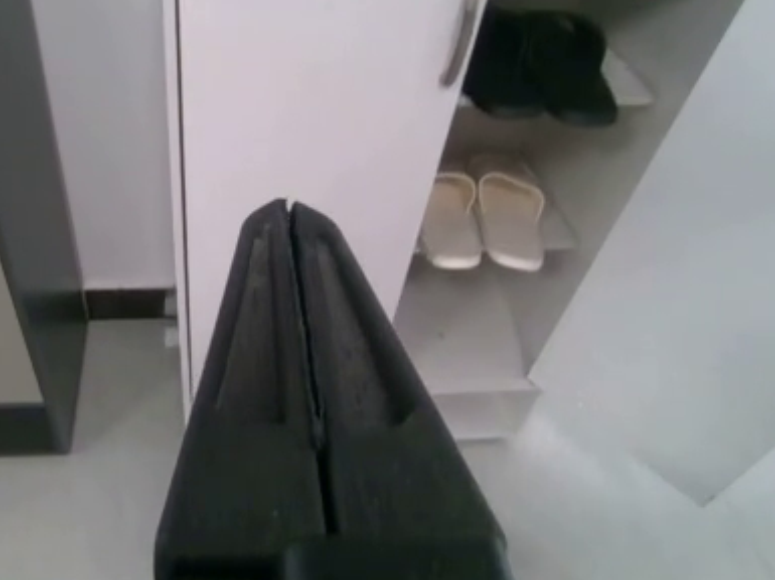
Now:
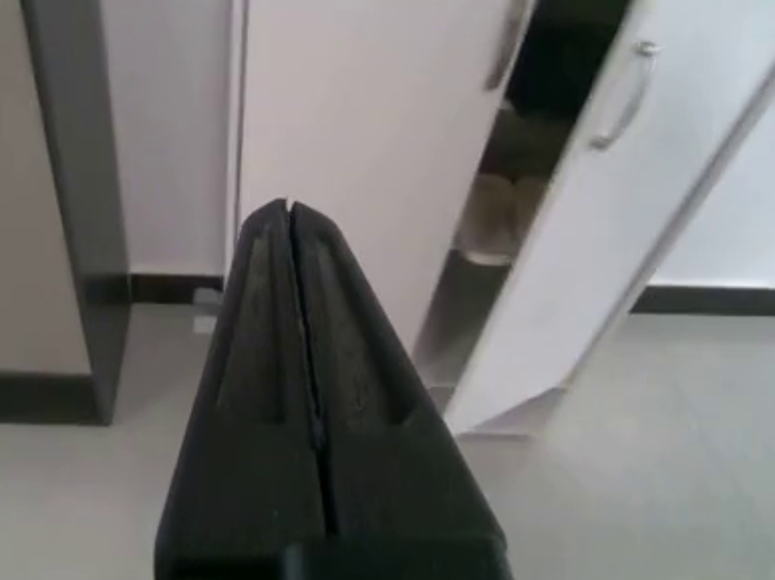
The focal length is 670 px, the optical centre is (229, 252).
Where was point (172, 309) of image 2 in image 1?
[134, 324]
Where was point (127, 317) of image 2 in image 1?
[84, 335]
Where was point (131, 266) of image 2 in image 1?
[85, 282]
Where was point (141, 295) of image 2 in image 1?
[98, 311]
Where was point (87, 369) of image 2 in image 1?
[38, 397]
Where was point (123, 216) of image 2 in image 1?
[73, 231]
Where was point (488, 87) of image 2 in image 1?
[444, 82]
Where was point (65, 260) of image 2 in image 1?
[3, 286]
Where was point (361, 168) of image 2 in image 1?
[314, 174]
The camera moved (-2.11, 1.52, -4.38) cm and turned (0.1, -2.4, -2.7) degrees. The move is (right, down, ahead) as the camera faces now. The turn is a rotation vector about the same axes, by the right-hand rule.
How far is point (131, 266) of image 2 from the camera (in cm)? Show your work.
In image 1: (85, 282)
Lens distortion: small
Without the rotation = (85, 282) rotated by (-0.1, 2.4, 2.7) degrees = (113, 277)
Parallax in x = 113 - 131 = -18 px
Pixels from centre = 113 - 229 = -116 px
Depth = (focal length · move right - pixels from centre · move ahead) / parallax = (670 · (-2.11) - (-116) · (-4.38)) / (-18) = (-1413.7 - 508.08) / (-18) = -1921.78 / (-18) = 106.8 cm
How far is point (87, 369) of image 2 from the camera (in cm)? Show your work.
In image 1: (38, 397)
Lens distortion: small
Without the rotation = (38, 397) rotated by (-0.1, 2.4, 2.7) degrees = (61, 388)
Parallax in x = 61 - 87 = -26 px
Pixels from centre = 61 - 229 = -168 px
Depth = (focal length · move right - pixels from centre · move ahead) / parallax = (670 · (-2.11) - (-168) · (-4.38)) / (-26) = (-1413.7 - 735.84) / (-26) = -2149.54 / (-26) = 82.7 cm
